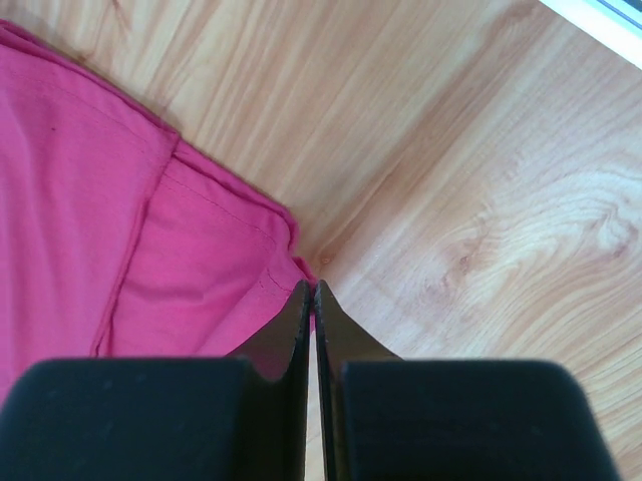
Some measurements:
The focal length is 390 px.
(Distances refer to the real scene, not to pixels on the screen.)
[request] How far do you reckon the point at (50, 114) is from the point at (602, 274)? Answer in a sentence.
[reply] Between the point at (50, 114) and the point at (602, 274), the distance is 12.3 in.
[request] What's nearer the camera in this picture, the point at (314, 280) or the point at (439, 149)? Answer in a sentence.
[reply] In the depth comparison of the point at (314, 280) and the point at (439, 149), the closer one is the point at (439, 149).
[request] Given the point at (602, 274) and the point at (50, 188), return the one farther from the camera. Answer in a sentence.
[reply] Comparing how far the point at (602, 274) and the point at (50, 188) are from the camera, the farther is the point at (50, 188).
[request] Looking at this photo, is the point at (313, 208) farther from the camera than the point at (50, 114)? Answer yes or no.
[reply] no
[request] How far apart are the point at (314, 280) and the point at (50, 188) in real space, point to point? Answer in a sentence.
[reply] From the point at (314, 280) to the point at (50, 188) it is 7.5 in.
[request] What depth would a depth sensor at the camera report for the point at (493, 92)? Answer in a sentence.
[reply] The camera's distance to the point at (493, 92) comes out to 6.4 in.
